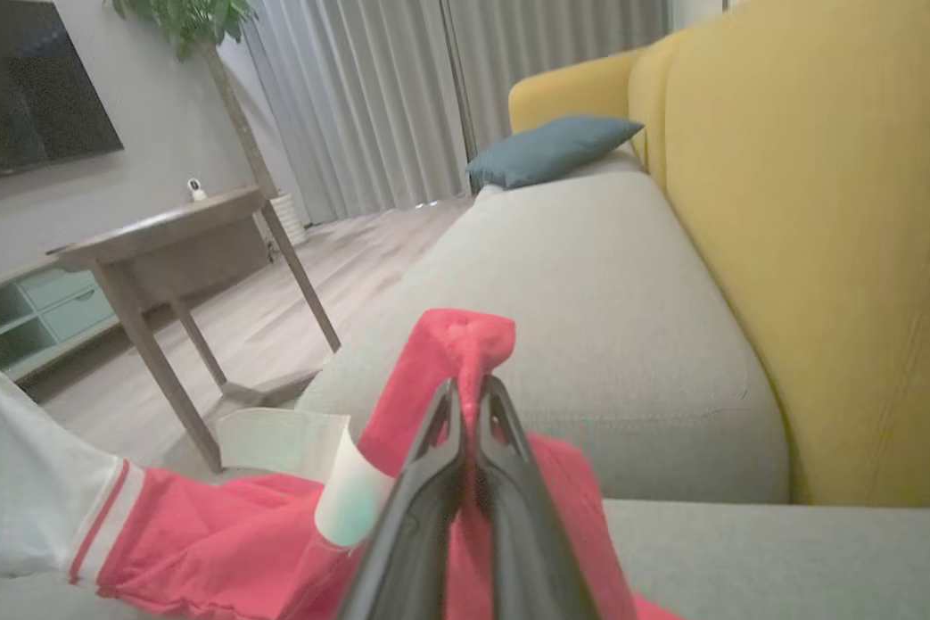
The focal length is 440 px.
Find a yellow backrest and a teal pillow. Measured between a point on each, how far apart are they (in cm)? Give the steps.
Yellow backrest: pixel (835, 112), depth: about 30.4 cm
Teal pillow: pixel (542, 152), depth: about 138.3 cm
Gap across the image: about 46.9 cm
Depth gap = 138.3 - 30.4 = 107.9 cm
Straight-line distance = sqrt(gap across the image^2 + depth gap^2) = sqrt(46.9^2 + 107.9^2) = 117.7 cm
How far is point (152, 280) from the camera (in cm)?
90.2
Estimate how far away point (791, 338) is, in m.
0.405
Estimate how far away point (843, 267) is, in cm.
31.1
